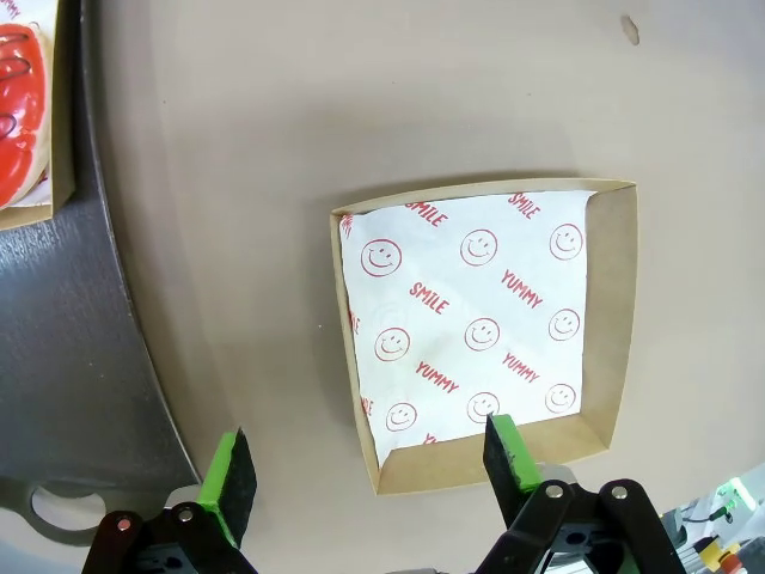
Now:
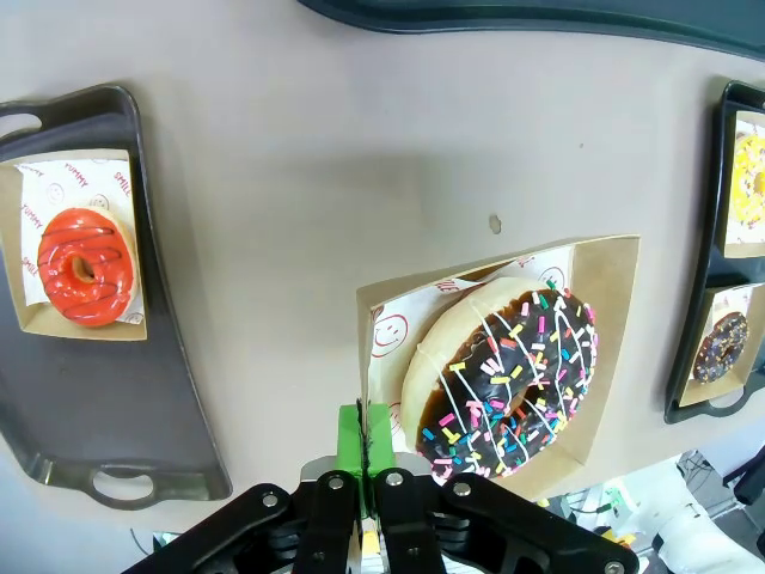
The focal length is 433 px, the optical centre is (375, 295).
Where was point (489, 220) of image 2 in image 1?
[621, 22]
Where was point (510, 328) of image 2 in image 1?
out of view
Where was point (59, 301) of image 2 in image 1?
out of view
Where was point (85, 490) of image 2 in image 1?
[22, 513]
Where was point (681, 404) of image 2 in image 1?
out of view
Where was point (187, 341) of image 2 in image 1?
[132, 245]
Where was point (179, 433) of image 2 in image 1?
[132, 422]
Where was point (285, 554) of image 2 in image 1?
on the gripper
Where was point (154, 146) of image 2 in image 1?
out of view
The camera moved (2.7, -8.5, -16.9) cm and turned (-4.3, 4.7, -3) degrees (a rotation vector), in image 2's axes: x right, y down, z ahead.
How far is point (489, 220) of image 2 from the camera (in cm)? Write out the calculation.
Match in image 1: (621, 22)
Lens distortion: too large to triangulate
Depth by eye ~ 33.3 cm
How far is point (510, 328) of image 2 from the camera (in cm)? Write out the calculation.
Match in image 1: out of view, so can't triangulate
Depth by eye ~ 16.1 cm
